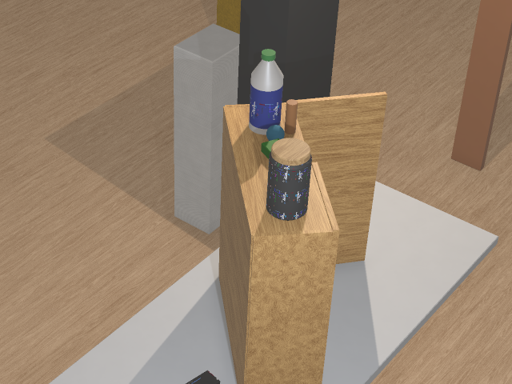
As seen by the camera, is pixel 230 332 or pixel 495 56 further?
pixel 495 56

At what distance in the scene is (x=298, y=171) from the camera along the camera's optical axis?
200.8cm

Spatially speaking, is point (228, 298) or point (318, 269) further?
point (228, 298)

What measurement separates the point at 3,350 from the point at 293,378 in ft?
5.46

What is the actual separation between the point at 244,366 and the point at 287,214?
1.309 feet

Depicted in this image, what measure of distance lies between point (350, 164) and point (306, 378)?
558 mm

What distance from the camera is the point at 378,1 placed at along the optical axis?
5.89 meters

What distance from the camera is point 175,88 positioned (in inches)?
154.00

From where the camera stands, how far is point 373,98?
8.116 ft

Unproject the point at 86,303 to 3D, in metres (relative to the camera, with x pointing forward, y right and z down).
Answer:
(3.863, -0.621, 0.408)

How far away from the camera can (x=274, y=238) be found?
205.1 centimetres

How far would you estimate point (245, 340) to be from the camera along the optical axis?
2.23 meters

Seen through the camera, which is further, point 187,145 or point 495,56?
point 495,56

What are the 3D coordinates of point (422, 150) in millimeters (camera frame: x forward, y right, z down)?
(4743, 748, -188)

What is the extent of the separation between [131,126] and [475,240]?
2280mm

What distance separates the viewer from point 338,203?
264.6 cm
